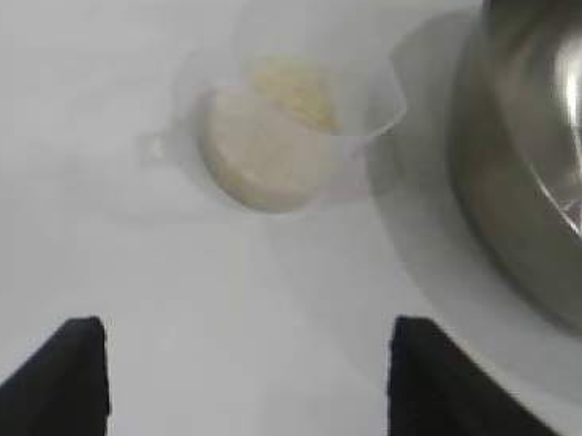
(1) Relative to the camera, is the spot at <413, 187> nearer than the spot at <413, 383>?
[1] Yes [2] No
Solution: 2
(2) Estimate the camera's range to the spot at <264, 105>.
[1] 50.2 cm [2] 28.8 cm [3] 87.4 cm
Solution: 2
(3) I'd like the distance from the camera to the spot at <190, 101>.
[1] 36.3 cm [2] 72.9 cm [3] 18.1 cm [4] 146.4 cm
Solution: 1
